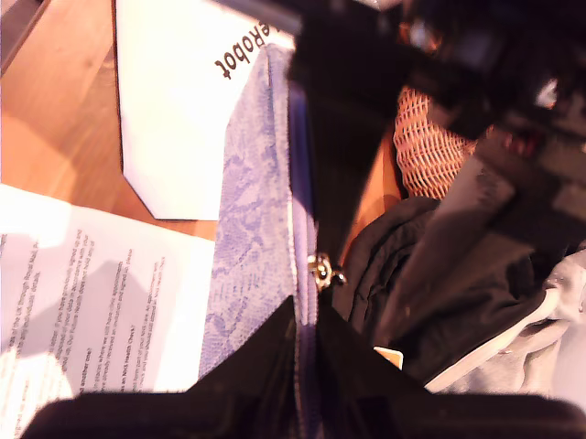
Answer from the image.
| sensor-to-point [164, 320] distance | 0.29 m |
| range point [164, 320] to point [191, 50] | 0.22 m |
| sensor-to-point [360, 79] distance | 0.10 m |
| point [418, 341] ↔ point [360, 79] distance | 0.45 m |
